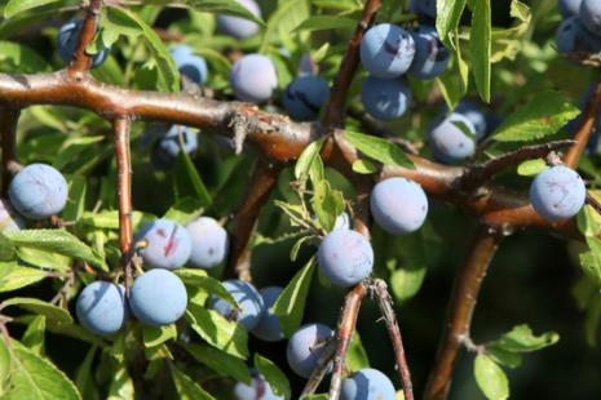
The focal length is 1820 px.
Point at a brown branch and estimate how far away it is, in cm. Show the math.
Location: (124, 194)
Edges: (122, 118), (128, 292)
Span in pixels = sqrt((128 - 122)^2 + (292 - 118)^2) = 174 px
Actual span: about 3.7 cm
Distance = focal length * actual span / span in pixels = 1820 * 3.7 / 174 = 38.7 cm
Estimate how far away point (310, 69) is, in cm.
44.4
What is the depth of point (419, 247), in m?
0.436
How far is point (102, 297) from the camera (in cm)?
37.3
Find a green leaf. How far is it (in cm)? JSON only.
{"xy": [481, 39], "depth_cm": 37.0}
